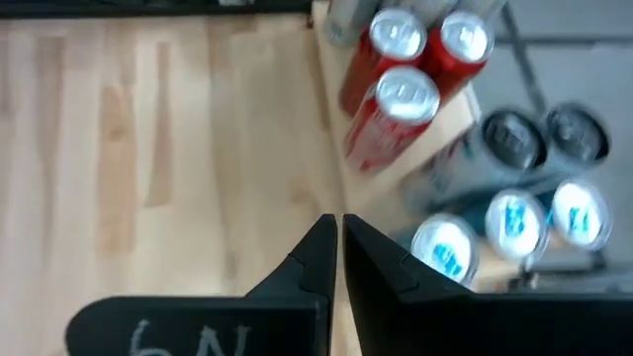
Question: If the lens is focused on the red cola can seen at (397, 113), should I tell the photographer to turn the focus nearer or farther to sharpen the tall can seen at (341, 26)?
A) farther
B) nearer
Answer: A

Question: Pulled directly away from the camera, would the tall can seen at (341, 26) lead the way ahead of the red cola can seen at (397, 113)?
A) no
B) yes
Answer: B

